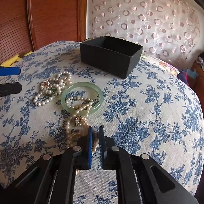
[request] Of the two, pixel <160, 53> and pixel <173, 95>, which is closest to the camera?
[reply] pixel <173, 95>
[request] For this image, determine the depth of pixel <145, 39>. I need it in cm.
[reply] 150.4 cm
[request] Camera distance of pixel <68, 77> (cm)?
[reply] 19.2 cm
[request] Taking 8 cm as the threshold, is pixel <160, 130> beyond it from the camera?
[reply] yes
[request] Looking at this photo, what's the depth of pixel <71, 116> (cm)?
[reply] 13.7 cm
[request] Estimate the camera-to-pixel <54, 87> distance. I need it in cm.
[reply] 16.2 cm
